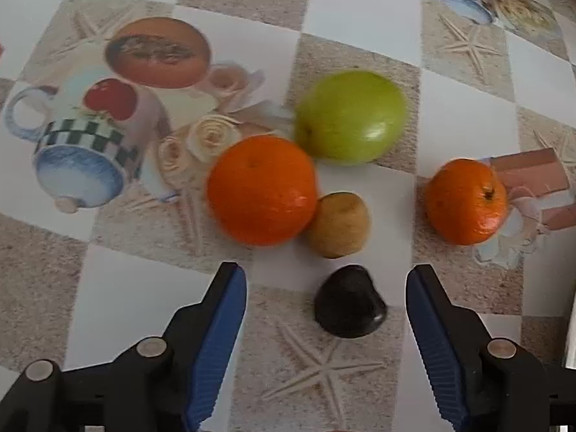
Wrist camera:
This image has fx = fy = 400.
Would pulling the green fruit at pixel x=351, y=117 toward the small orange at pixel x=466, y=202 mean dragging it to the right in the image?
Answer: yes
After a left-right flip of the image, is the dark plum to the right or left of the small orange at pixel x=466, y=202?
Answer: right
